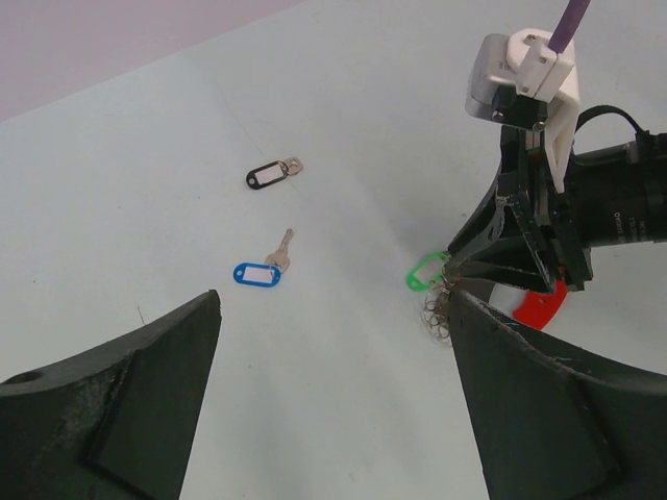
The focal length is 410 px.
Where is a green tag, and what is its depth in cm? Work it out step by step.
Position in the image: (429, 270)
Edges: (420, 262), (437, 280)
Apparent size = sqrt((437 - 420)**2 + (280 - 262)**2) = 25 px
Real size ~ 2.4 cm
Depth = focal length * real size / apparent size = 410 * 2.4 / 25 = 39.4 cm
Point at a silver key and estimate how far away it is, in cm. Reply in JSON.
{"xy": [278, 259], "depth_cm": 40.9}
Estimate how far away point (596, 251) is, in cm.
38.6
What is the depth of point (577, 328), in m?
0.353
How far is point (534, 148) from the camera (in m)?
0.225
